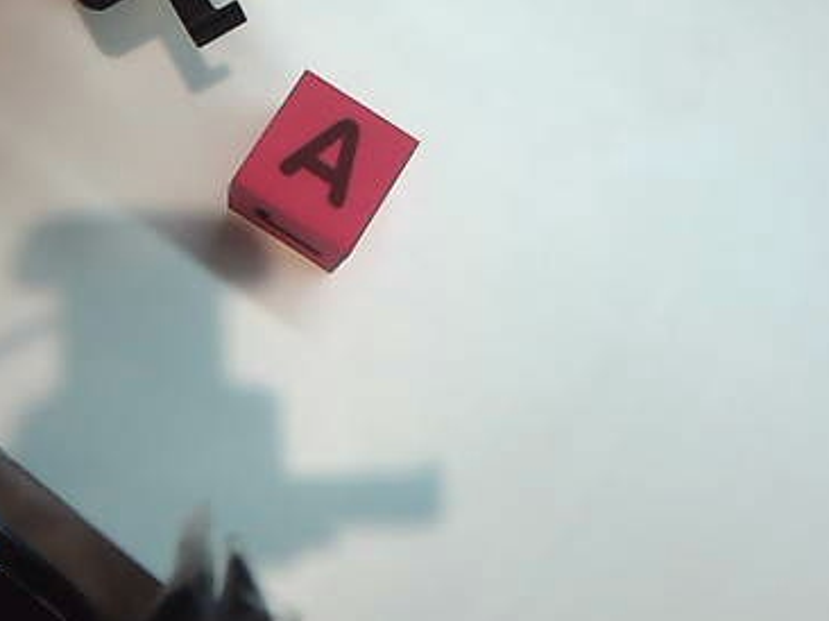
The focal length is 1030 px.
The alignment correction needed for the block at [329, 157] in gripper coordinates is 0.9 cm to the right and 10.8 cm down.
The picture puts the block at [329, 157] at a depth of 37.4 cm.
